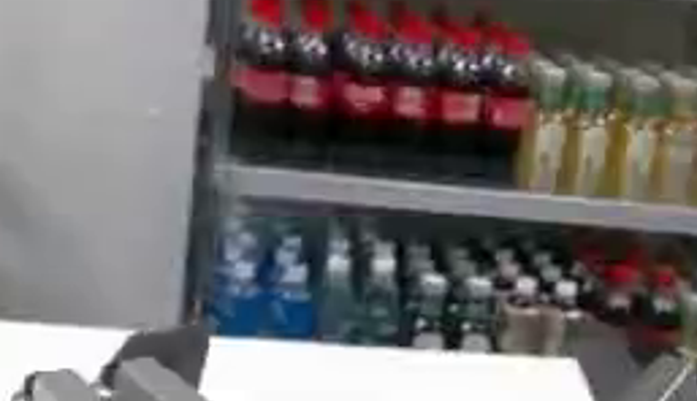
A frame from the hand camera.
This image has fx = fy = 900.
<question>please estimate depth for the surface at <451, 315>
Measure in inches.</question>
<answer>The surface at <451, 315> has a depth from the camera of 55.9 in.</answer>
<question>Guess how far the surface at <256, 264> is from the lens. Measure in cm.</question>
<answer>Along the camera's viewing axis, the surface at <256, 264> is 140.0 cm out.</answer>
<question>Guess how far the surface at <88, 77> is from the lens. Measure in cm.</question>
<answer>From the viewpoint of this photo, the surface at <88, 77> is 179.5 cm away.</answer>
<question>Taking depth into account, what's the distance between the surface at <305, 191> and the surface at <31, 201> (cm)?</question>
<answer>The real-world distance between the surface at <305, 191> and the surface at <31, 201> is approximately 81.8 cm.</answer>
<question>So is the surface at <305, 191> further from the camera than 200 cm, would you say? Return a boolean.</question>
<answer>false</answer>
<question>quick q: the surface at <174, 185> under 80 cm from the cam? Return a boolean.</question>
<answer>false</answer>
